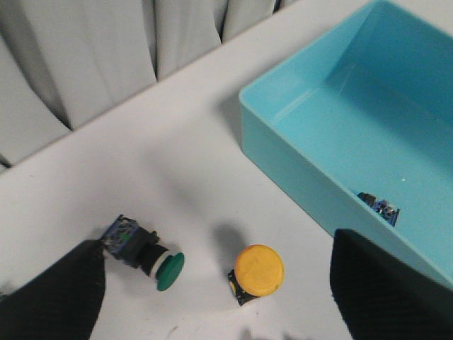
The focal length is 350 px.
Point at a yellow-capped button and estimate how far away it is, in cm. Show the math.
Position in the image: (258, 265)
Edges: (234, 270), (283, 270)
Apparent size = 283 − 234 = 49 px
Physical size ≈ 3.9 cm
Distance from the camera = focal length × physical size / apparent size = 350 × 3.9 / 49 = 27.9 cm
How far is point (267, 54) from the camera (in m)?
0.478
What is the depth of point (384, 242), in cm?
28.6
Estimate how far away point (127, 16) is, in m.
0.327
